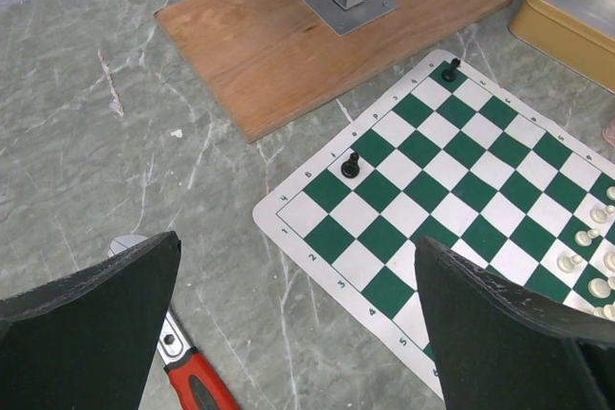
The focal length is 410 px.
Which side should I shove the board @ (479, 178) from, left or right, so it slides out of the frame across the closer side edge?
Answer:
left
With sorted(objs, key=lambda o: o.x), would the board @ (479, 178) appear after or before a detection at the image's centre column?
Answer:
after
